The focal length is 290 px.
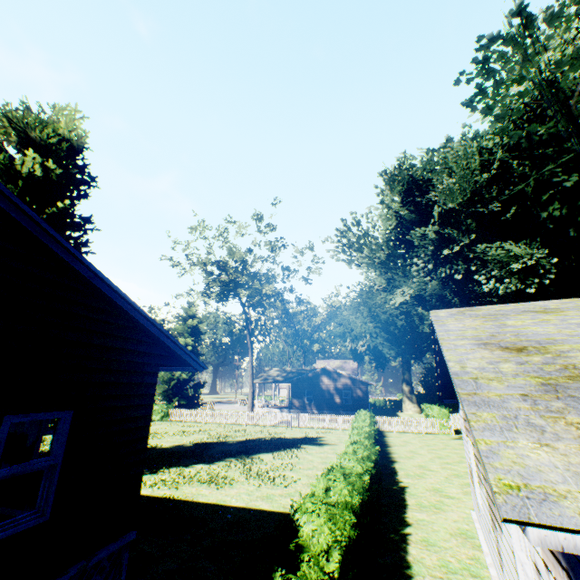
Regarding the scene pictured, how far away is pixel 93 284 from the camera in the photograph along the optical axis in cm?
508

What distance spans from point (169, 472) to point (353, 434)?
9103mm

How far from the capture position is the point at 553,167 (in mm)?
10906

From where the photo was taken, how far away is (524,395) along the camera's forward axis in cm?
202

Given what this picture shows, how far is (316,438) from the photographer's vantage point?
23891 mm

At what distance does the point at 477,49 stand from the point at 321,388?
35.8 metres

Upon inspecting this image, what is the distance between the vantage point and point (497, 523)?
5.32 m

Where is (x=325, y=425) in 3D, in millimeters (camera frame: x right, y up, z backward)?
(3564, -13490, -28875)

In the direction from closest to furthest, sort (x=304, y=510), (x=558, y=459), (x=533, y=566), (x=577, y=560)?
(x=558, y=459) → (x=577, y=560) → (x=533, y=566) → (x=304, y=510)

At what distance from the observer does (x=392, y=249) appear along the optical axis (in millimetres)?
17391

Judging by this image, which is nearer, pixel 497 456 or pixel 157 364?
pixel 497 456

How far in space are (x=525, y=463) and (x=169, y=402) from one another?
42.9m

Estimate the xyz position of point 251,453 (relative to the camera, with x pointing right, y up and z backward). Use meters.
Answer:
(-2.40, -10.18, -18.05)

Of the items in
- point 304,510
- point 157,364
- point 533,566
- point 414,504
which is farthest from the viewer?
point 414,504

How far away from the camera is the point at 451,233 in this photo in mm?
13867

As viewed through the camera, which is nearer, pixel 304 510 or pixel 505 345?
pixel 505 345

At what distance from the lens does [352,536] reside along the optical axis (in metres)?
5.75

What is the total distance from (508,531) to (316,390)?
36.1 m

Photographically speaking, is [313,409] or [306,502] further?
[313,409]

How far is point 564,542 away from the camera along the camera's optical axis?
3.49 ft

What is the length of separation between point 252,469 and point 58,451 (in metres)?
11.9

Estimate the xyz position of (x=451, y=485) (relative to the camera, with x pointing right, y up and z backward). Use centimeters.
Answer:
(709, -856, -1271)

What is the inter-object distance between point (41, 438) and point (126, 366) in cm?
366
